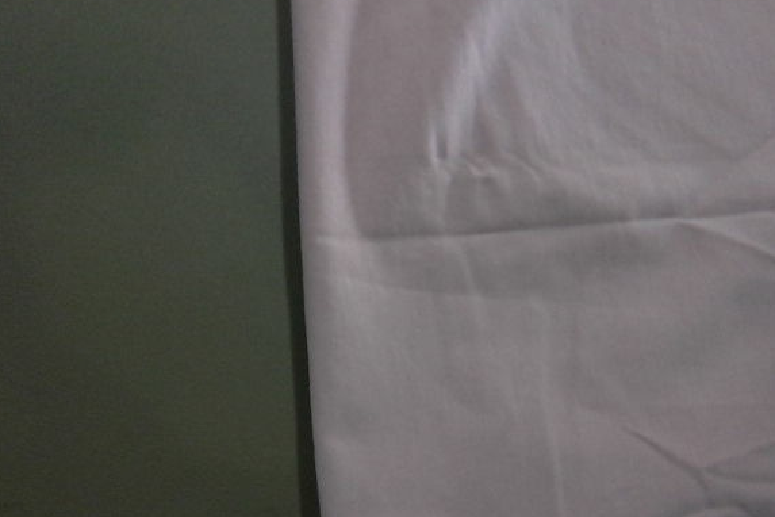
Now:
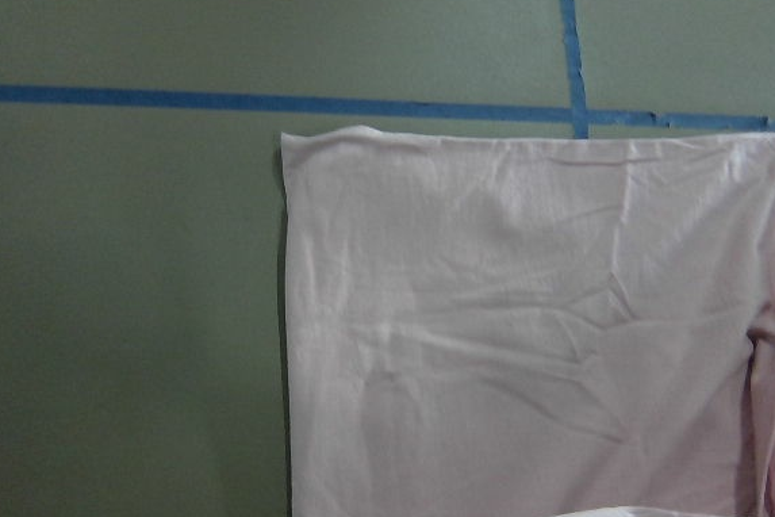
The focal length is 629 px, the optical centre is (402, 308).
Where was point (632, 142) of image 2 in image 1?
out of view
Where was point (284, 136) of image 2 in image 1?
out of view
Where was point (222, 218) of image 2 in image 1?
out of view
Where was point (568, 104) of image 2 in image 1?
out of view
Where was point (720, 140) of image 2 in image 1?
out of view
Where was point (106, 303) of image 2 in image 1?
out of view
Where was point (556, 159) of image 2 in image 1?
out of view
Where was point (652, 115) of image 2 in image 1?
out of view
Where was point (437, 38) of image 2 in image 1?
out of view
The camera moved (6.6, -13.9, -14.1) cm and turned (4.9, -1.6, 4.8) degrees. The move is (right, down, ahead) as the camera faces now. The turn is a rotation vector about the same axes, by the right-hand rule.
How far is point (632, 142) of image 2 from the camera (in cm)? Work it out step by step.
Same point in image 1: out of view, so can't triangulate
Depth ≈ 38.8 cm
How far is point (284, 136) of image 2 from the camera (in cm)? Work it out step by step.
Same point in image 1: out of view, so can't triangulate
Depth ≈ 35.7 cm
